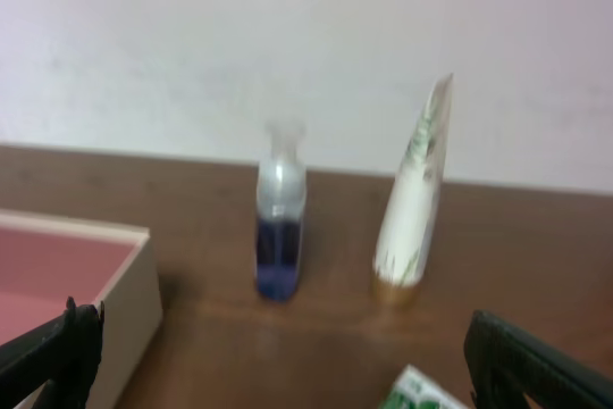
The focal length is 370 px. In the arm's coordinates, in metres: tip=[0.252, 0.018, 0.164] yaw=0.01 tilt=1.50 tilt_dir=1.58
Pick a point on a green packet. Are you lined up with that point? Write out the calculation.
Green packet: pixel (416, 391)
Going straight down, the gripper lands: below the image
Offset right in the image ~ 0.090 m
Offset up in the image ~ 0.091 m
Image right, in the arm's axes = (cos(yaw), sin(yaw)) = (cos(0.01), sin(0.01)) = (1.000, 0.010)
Image up, in the arm's axes = (-sin(yaw), cos(yaw)) = (-0.010, 1.000)
Move = offset right * image right + offset up * image up = 0.090 * (1.000, 0.010) + 0.091 * (-0.010, 1.000) = (0.089, 0.092) m
Target = tip + move = (0.252, 0.018) + (0.089, 0.092) = (0.341, 0.110) m
Distance to move = sqrt(0.089**2 + 0.092**2) = 0.128 m
Lined up (within 0.02 m)? 0.128 >= 0.02, so no
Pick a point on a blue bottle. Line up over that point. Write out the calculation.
Blue bottle: pixel (280, 216)
Going straight down, the gripper lands: below the image
Offset right in the image ~ -0.003 m
Offset up in the image ~ 0.201 m
Image right, in the arm's axes = (cos(yaw), sin(yaw)) = (cos(0.01), sin(0.01)) = (1.000, 0.010)
Image up, in the arm's axes = (-sin(yaw), cos(yaw)) = (-0.010, 1.000)
Move = offset right * image right + offset up * image up = -0.003 * (1.000, 0.010) + 0.201 * (-0.010, 1.000) = (-0.005, 0.201) m
Target = tip + move = (0.252, 0.018) + (-0.005, 0.201) = (0.247, 0.219) m
Distance to move = sqrt((-0.005)**2 + 0.201**2) = 0.201 m
Lined up before moving (within 0.02 m)? 0.201 >= 0.02, so no
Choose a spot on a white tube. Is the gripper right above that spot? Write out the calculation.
White tube: pixel (412, 194)
Going straight down, the gripper lands: below the image
Offset right in the image ~ 0.106 m
Offset up in the image ~ 0.204 m
Image right, in the arm's axes = (cos(yaw), sin(yaw)) = (cos(0.01), sin(0.01)) = (1.000, 0.010)
Image up, in the arm's axes = (-sin(yaw), cos(yaw)) = (-0.010, 1.000)
Move = offset right * image right + offset up * image up = 0.106 * (1.000, 0.010) + 0.204 * (-0.010, 1.000) = (0.104, 0.205) m
Target = tip + move = (0.252, 0.018) + (0.104, 0.205) = (0.356, 0.223) m
Distance to move = sqrt(0.104**2 + 0.205**2) = 0.230 m
Lined up (within 0.02 m)? 0.230 >= 0.02, so no
